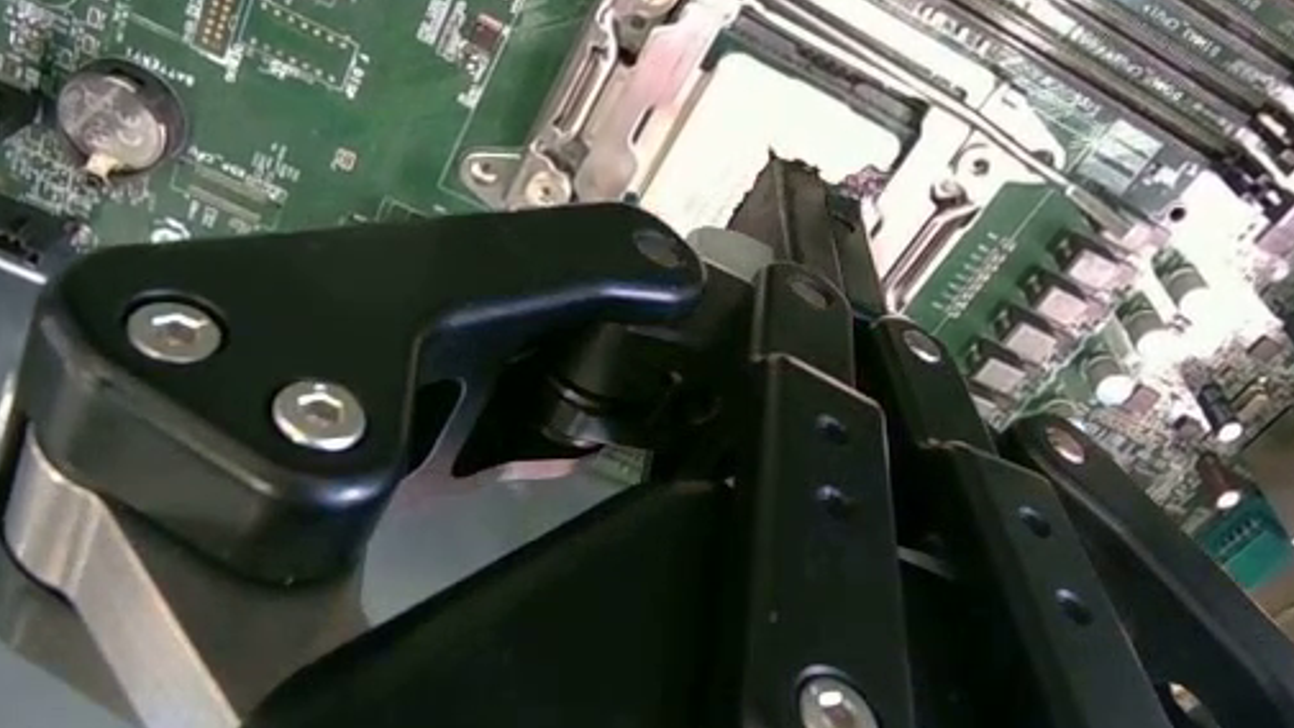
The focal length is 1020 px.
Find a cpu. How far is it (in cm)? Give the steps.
Location: (762, 116)
Edges: (639, 171), (837, 100)
Apparent size = √((837 − 639)² + (171 − 100)²) = 210 px
True size ≈ 3.9 cm
Distance = focal length × true size / apparent size = 1020 × 3.9 / 210 = 18.9 cm
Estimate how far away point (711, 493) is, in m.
0.089
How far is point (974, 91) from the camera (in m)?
0.189
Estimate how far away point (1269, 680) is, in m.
0.092
